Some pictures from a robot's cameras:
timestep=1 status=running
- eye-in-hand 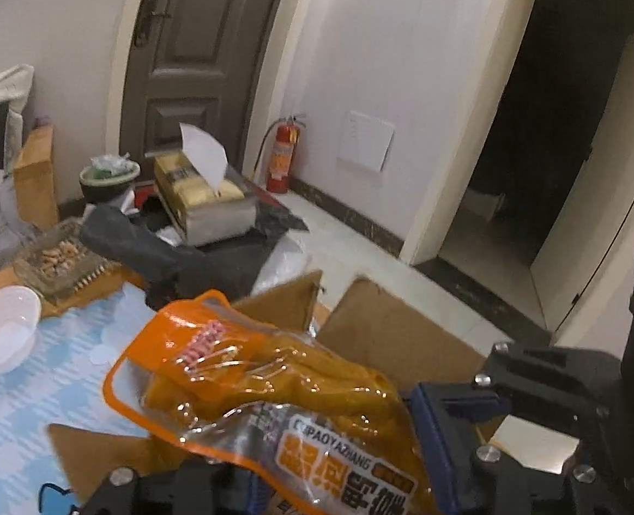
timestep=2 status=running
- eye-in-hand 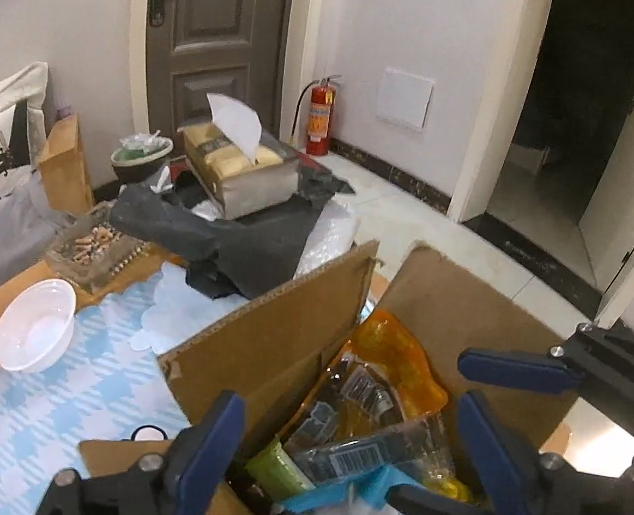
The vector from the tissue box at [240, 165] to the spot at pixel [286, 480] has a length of one foot.
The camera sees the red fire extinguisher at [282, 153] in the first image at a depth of six feet.
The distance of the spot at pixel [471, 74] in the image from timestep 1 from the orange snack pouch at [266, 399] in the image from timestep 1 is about five feet.
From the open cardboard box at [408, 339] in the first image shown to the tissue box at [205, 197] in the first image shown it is one foot.
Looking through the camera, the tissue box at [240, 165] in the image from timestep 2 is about one foot away.
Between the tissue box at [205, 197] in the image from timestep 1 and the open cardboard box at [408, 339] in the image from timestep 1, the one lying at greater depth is the tissue box.
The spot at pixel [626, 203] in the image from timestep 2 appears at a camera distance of four feet.
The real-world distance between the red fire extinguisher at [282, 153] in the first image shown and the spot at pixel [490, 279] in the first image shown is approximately five feet.
